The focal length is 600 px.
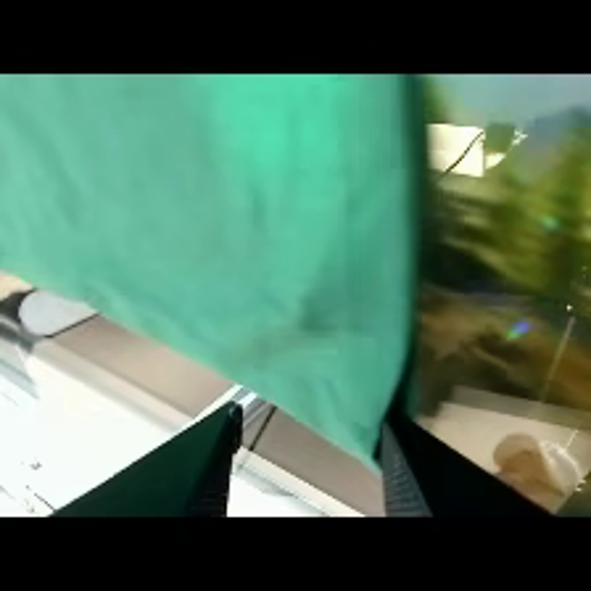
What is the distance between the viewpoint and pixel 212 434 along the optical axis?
0.141 m

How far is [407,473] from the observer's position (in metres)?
0.129

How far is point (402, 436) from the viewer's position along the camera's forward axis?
0.140 m

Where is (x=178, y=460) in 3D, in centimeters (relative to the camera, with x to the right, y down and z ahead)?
(-1.6, 2.8, 12.6)

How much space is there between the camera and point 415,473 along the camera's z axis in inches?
4.86

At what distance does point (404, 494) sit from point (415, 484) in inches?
0.47

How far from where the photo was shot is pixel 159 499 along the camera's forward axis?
0.357 ft

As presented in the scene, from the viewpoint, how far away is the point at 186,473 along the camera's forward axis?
12.1 centimetres

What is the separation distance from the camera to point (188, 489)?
0.118m

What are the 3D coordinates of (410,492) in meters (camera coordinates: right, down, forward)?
(0.033, 0.035, 0.129)

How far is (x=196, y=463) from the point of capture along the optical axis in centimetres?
12.6

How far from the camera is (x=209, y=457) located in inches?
5.18

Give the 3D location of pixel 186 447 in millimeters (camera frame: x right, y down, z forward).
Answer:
(-16, 26, 133)
